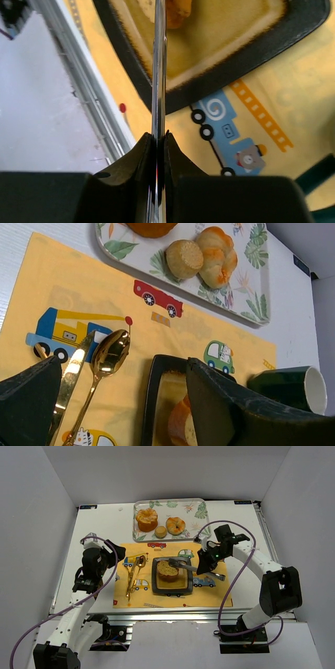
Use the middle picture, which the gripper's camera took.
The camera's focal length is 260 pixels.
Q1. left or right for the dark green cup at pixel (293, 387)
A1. right

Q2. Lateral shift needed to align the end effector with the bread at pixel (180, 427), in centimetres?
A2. 6.7 centimetres to the right

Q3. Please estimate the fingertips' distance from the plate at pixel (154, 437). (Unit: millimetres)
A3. 233 millimetres

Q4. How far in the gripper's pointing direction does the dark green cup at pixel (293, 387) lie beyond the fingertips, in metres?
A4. 0.124 metres

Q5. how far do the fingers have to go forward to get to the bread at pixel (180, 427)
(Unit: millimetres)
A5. 36 millimetres

